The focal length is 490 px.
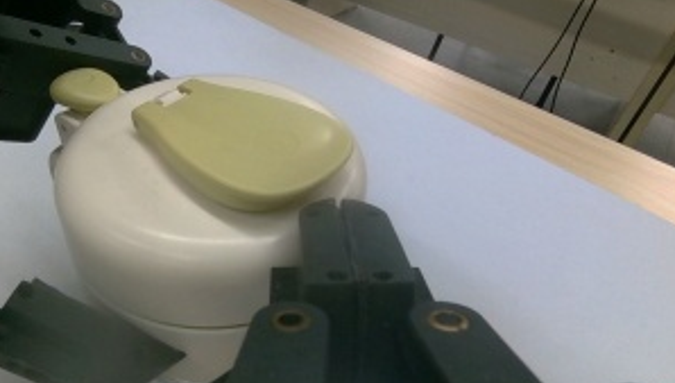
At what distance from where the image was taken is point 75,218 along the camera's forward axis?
4.02 inches

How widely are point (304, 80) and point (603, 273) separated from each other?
23.7cm

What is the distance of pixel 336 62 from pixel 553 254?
22.5 centimetres

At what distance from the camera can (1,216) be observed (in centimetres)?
24.0

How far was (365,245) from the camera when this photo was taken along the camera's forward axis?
0.084m

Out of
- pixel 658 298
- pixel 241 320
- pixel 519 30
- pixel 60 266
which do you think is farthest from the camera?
pixel 519 30

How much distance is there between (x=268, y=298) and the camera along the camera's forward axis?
0.301 feet

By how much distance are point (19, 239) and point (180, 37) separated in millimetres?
237

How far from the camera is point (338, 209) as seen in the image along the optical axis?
0.096 metres

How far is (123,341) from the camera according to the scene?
4.09 inches

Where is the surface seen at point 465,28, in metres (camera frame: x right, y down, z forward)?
(0.361, -0.465, 1.461)

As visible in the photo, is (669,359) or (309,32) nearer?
(669,359)

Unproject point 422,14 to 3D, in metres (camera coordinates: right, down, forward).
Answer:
(0.248, -0.525, 1.510)

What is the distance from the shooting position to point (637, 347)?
23.7 centimetres

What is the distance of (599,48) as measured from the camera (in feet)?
4.308

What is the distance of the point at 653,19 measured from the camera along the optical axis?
122.6 cm

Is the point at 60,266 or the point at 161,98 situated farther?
the point at 60,266

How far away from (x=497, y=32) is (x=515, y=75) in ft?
1.587

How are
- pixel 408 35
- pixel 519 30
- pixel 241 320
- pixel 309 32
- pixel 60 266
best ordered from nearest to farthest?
1. pixel 241 320
2. pixel 60 266
3. pixel 309 32
4. pixel 519 30
5. pixel 408 35

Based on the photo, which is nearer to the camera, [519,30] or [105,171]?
[105,171]

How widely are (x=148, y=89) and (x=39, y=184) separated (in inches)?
6.71

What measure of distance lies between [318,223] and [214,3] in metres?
0.436

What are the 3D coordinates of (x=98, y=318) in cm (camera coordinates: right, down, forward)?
(-5.3, 2.8, 10.3)
